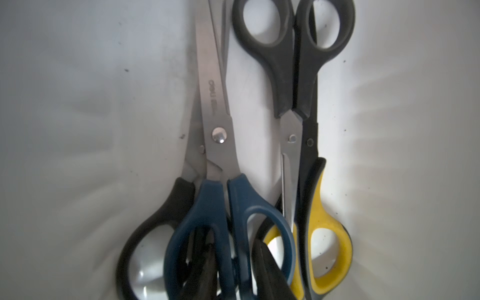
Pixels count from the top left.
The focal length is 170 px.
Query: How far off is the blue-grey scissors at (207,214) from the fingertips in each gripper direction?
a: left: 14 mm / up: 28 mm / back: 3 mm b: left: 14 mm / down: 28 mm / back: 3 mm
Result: a
